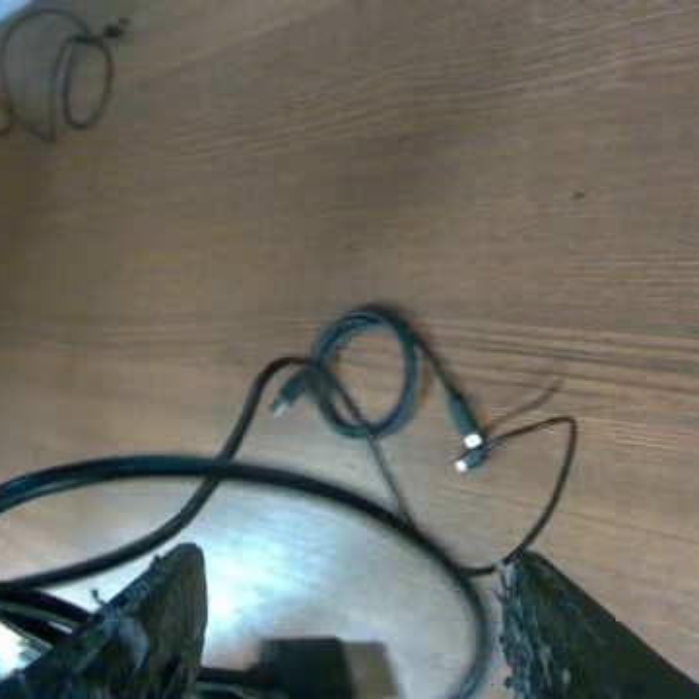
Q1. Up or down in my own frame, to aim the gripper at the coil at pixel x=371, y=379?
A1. Down

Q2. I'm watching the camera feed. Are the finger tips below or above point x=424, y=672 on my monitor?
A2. Above

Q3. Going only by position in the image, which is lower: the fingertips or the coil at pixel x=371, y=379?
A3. The fingertips

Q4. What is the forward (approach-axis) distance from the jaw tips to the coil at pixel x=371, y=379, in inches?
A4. Approximately 12.5 inches

